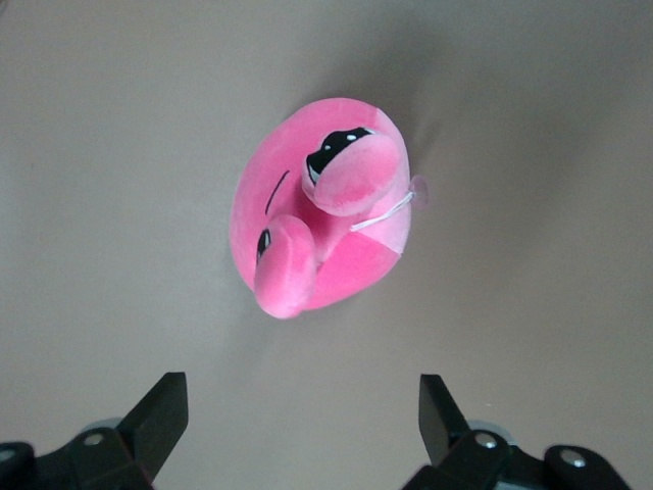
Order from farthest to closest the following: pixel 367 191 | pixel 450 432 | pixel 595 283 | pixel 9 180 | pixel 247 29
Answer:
pixel 595 283
pixel 9 180
pixel 247 29
pixel 367 191
pixel 450 432

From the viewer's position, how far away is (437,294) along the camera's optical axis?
433 mm

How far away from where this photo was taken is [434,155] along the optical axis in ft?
1.310

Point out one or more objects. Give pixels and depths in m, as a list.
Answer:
- pink toy [321, 209]: 0.223 m

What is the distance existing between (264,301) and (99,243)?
0.286 meters

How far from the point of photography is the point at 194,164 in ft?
1.304

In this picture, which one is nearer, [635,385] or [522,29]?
[522,29]

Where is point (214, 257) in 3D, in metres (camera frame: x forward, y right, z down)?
(0.420, -0.122, 0.009)

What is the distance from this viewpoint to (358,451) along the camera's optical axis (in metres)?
0.478

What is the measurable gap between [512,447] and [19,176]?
0.482 metres

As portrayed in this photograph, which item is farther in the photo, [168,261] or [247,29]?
[168,261]

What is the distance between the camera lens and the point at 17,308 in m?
0.430

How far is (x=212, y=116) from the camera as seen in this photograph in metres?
0.387

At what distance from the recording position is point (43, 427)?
46.4 centimetres

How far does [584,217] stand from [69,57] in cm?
53.9

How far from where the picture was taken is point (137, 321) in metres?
0.435

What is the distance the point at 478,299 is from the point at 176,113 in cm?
37.0

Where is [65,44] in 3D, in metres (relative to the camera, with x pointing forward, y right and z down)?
(0.370, -0.249, -0.193)
